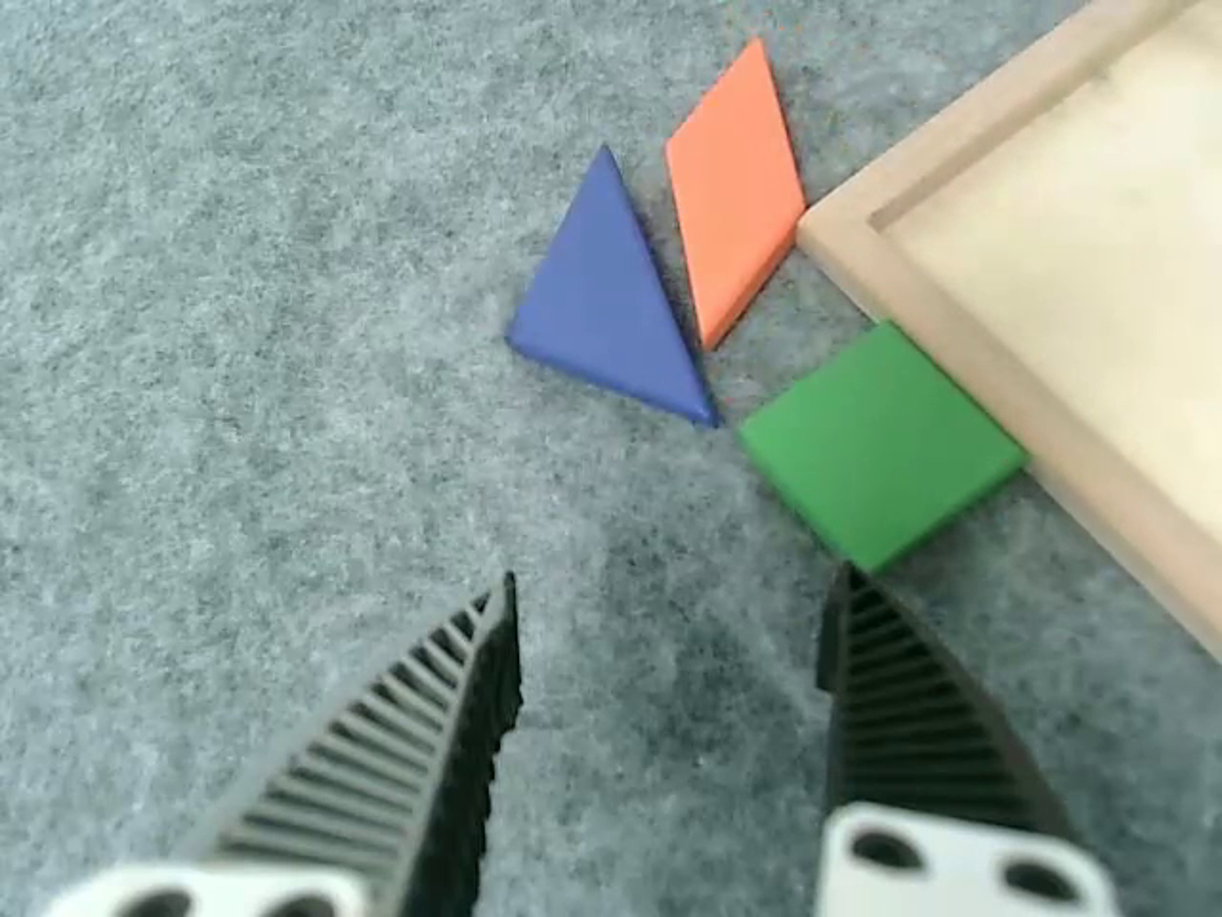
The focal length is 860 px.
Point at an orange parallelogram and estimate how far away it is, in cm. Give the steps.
Location: (736, 188)
Endpoints: (675, 204), (803, 181)
Apparent size = sqrt((803 - 675)**2 + (204 - 181)**2) = 130 px
Physical size ~ 2.6 cm
Distance from the camera = focal length * physical size / apparent size = 860 * 2.6 / 130 = 17.2 cm
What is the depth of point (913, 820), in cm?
7.7
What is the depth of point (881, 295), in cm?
16.2
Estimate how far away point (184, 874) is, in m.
0.074
